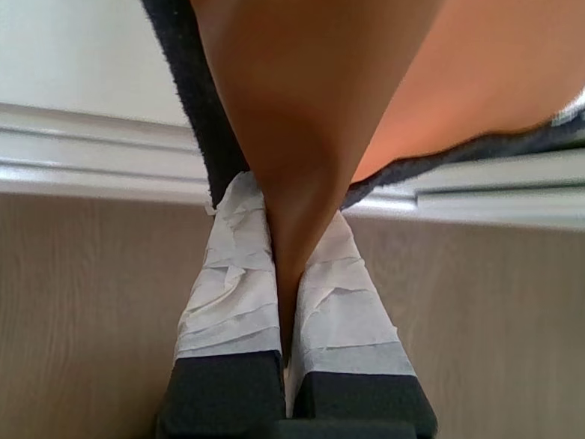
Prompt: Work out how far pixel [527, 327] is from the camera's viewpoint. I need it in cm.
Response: ~128.8 cm.

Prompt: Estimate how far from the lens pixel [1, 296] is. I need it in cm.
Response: ~64.0 cm.

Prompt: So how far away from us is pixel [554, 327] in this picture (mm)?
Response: ~1346 mm.

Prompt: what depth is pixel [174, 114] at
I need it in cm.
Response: ~63.1 cm.

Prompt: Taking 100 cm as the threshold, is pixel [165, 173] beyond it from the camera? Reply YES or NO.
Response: NO.

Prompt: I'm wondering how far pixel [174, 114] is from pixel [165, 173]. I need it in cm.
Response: ~7.9 cm.

